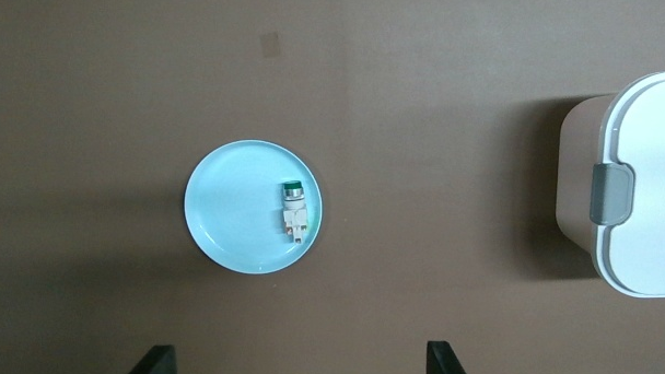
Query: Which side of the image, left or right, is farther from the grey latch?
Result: Left.
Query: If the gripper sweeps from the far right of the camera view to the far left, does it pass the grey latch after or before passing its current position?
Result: Before.
